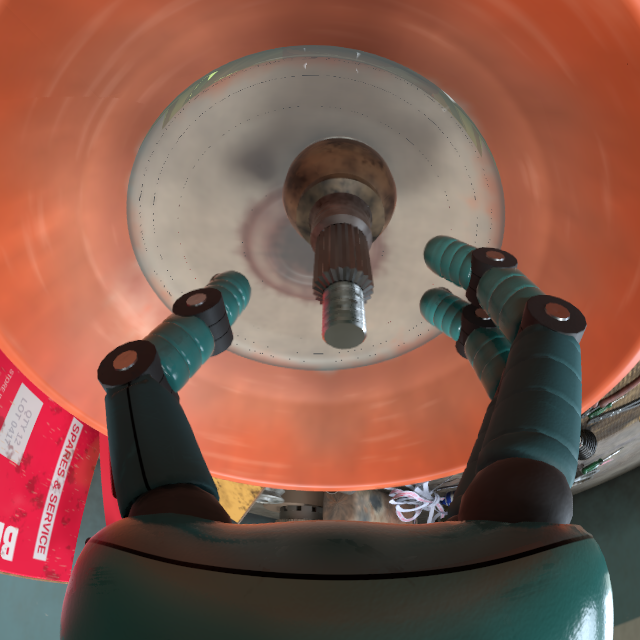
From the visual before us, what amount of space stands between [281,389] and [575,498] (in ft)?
8.170

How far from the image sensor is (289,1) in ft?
0.310

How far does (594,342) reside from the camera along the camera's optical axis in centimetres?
16.7

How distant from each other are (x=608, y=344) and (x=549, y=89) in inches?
6.29

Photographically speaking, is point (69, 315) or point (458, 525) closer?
point (458, 525)

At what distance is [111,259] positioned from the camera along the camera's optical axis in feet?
0.724

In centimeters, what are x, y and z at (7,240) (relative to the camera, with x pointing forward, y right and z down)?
(12.4, -18.3, -4.7)

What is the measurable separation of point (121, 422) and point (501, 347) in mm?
108

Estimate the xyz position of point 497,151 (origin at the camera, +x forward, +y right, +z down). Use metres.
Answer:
(0.165, 0.112, -0.106)

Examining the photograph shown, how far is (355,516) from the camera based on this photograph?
66.6 cm

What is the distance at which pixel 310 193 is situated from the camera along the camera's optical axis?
0.158 metres

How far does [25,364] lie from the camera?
169mm

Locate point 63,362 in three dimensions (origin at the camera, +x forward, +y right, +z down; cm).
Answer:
(20.2, -20.3, 3.4)

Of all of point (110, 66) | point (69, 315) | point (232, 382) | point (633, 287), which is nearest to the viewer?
point (110, 66)

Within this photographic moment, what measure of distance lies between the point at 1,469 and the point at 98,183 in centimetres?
41.0

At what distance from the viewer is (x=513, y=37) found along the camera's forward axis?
0.078 m

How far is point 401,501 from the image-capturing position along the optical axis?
803 mm

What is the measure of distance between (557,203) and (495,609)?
0.693ft

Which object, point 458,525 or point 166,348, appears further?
point 166,348

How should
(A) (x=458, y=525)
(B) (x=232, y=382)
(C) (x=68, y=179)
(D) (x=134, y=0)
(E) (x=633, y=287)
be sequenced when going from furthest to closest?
(B) (x=232, y=382) → (C) (x=68, y=179) → (E) (x=633, y=287) → (D) (x=134, y=0) → (A) (x=458, y=525)

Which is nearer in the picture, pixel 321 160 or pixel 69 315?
pixel 321 160

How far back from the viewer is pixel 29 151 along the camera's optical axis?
0.102 m

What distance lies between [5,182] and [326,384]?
0.328 metres
